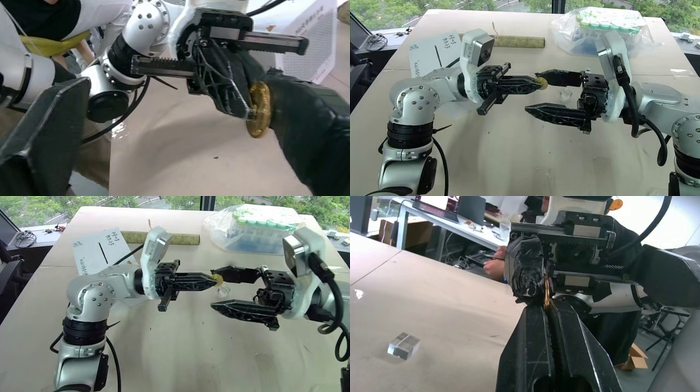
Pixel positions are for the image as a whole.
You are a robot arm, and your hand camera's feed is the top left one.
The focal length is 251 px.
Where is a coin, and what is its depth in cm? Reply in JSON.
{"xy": [258, 107], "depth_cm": 9.3}
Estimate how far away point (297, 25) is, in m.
0.306
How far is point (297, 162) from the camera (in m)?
0.076
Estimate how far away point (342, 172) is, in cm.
6.2
